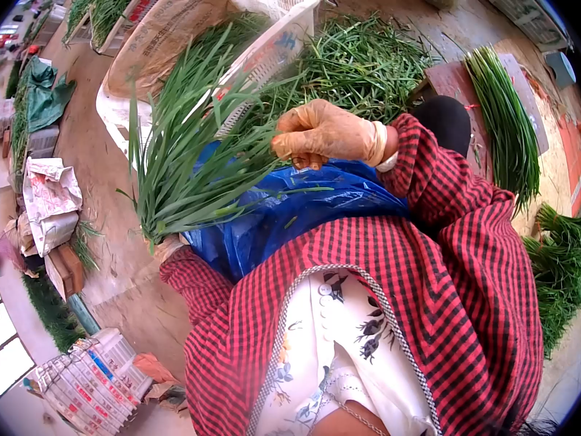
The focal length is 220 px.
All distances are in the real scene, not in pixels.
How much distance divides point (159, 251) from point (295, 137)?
1.229 ft

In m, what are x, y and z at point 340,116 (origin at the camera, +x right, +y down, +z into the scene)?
(0.053, -0.106, 0.212)

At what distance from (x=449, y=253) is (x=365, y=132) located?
0.15 metres

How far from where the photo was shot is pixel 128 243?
1025 mm

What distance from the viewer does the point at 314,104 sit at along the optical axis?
219 millimetres

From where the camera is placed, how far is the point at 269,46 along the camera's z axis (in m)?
0.42

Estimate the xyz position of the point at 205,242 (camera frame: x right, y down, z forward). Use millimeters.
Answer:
(-160, 47, 396)

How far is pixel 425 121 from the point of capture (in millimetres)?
331

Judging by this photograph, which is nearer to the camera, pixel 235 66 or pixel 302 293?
pixel 302 293

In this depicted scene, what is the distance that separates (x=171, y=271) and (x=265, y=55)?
54.6cm

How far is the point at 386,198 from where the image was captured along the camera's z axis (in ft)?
1.15

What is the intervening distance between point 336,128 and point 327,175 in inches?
9.15

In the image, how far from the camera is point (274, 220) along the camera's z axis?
0.41 metres

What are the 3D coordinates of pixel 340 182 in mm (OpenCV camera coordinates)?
(95, -68, 414)

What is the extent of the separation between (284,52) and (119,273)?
1515 millimetres

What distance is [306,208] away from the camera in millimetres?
369

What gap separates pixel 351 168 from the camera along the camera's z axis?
43.0cm

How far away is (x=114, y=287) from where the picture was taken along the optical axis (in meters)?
1.16

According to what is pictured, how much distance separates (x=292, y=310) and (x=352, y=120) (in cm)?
20.5
